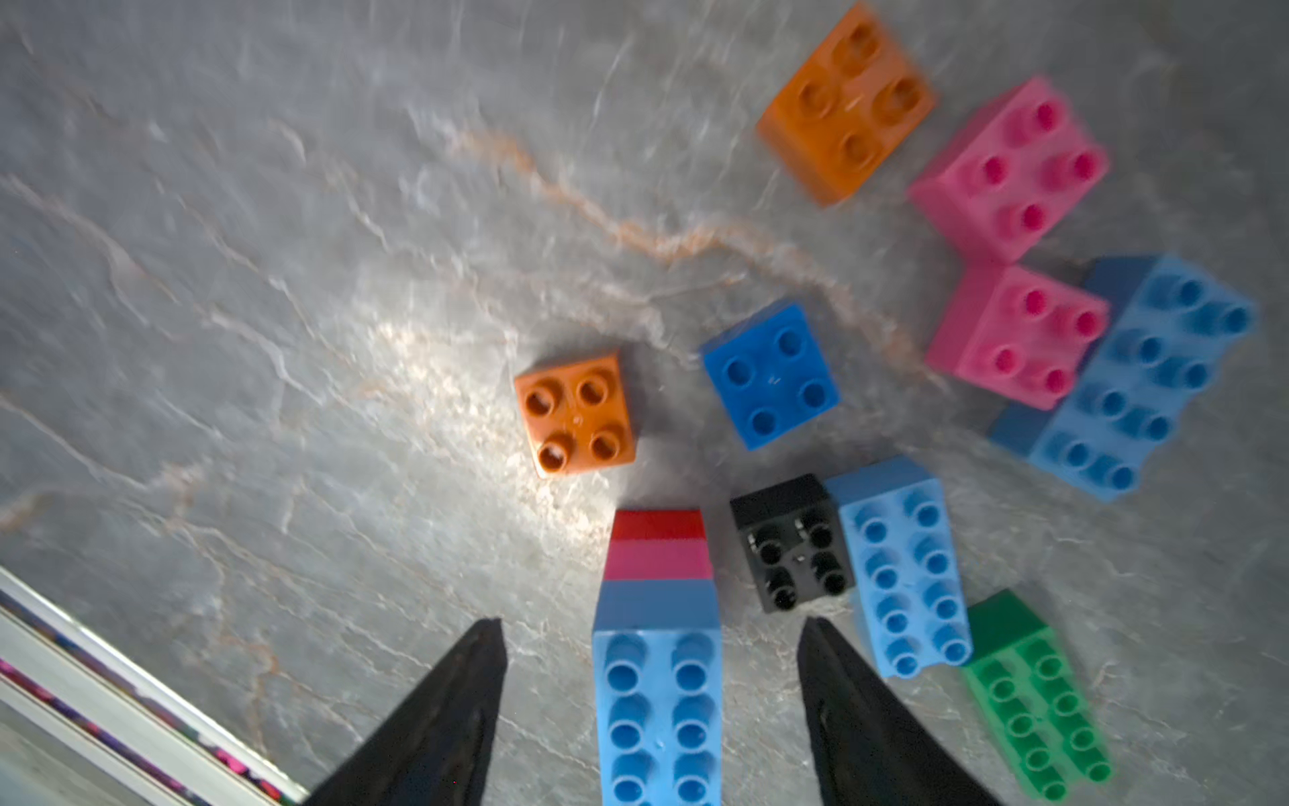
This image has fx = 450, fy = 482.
**If this photo were turned upside down, which would then appear higher in it: the dark blue square lego brick at <762, 359> or the orange brick at <856, 96>?
A: the orange brick B: the dark blue square lego brick**
B

**Would you be wrong to say the orange brick at <856, 96> is in neither the centre nor the right of the picture?
A: no B: yes**
B

**Suppose the image is a map with north at the bottom. Is the dark blue square lego brick at <762, 359> north of the orange brick at <856, 96>?
A: no B: yes**
B

